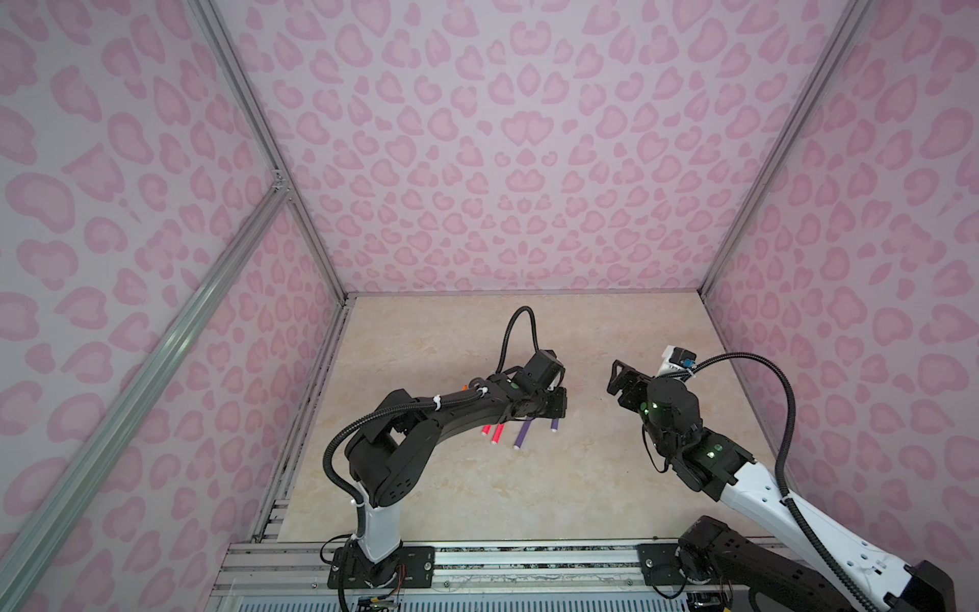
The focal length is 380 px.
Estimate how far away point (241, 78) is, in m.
0.768
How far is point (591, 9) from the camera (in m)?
0.727
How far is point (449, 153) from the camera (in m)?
0.930
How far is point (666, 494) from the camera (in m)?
0.848
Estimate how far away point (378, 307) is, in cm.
120.6
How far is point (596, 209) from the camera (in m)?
1.044
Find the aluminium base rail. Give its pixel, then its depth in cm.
(296, 569), 76.4 cm
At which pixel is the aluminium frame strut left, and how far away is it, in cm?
(279, 189), 91.5 cm
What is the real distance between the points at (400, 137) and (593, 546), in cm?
99.8
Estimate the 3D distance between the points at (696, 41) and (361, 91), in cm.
69.6
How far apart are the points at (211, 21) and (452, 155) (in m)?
0.491
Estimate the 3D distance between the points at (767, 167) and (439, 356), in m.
0.964
